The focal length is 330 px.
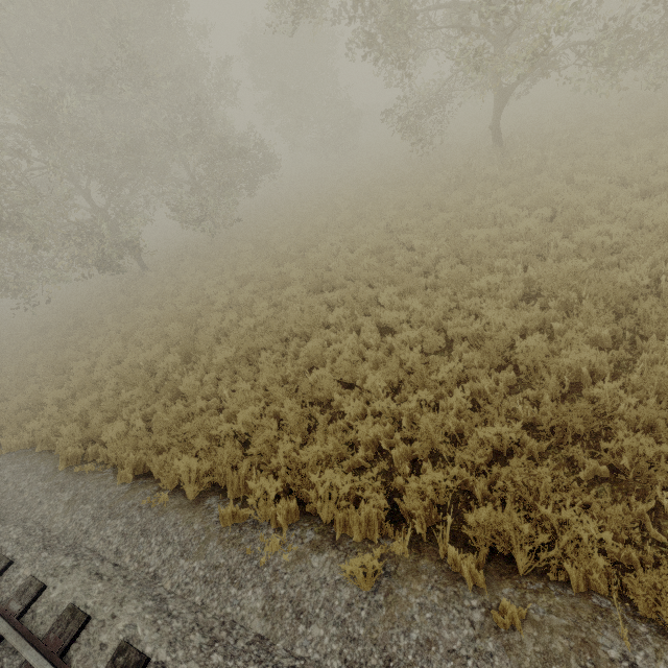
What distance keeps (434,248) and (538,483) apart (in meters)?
7.15

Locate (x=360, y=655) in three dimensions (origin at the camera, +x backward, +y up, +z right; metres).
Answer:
(-3.08, -2.97, 0.25)

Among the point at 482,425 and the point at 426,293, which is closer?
the point at 482,425

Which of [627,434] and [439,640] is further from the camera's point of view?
[627,434]

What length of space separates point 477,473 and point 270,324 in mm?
6055

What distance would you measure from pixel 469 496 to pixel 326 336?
4873mm

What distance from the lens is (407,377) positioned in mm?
5812

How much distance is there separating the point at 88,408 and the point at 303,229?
11.5 metres

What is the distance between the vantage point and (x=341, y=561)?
12.6 ft

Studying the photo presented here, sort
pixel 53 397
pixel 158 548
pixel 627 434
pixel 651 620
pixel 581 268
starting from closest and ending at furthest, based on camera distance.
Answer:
pixel 651 620 < pixel 627 434 < pixel 158 548 < pixel 581 268 < pixel 53 397

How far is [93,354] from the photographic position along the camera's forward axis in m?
12.9

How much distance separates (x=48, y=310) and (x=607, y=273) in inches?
1237

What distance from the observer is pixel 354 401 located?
6219mm

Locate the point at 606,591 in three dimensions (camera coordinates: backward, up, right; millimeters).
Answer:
(-3033, -2337, 2479)

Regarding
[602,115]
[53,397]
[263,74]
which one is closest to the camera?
[53,397]

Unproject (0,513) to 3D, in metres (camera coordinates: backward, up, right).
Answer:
(-6.66, -3.57, -6.65)

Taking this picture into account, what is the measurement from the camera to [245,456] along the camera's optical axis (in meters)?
6.07

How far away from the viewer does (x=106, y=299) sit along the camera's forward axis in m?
19.7

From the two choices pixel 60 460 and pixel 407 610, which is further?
pixel 60 460

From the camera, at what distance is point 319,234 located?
1427 cm

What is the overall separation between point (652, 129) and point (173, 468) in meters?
16.3

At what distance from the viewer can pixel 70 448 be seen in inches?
319

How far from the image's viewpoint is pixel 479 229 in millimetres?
10062
